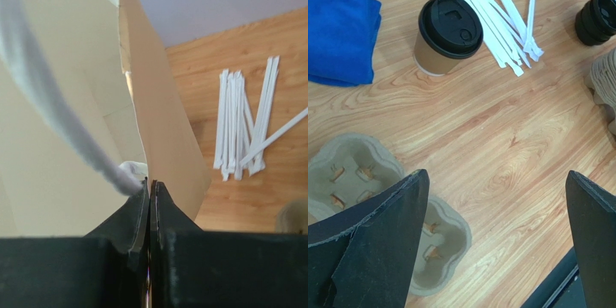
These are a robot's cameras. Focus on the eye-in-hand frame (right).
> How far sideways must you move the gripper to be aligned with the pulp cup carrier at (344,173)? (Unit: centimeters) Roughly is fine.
19 centimeters left.
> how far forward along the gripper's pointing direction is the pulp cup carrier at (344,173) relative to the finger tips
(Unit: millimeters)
Roughly 130 millimeters.
